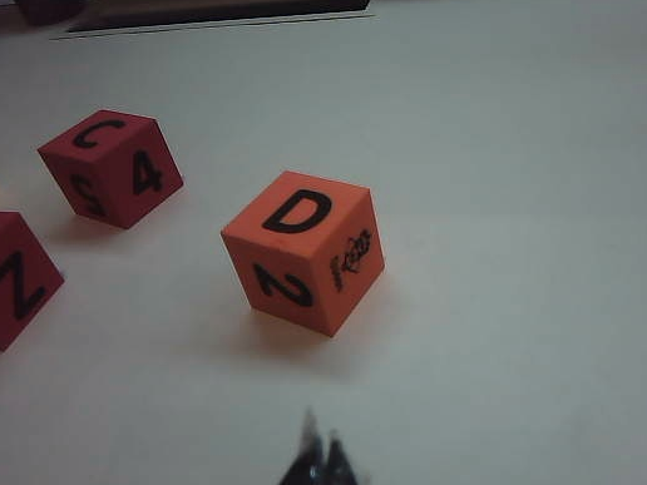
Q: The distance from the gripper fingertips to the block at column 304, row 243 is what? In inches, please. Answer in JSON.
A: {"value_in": 5.9}
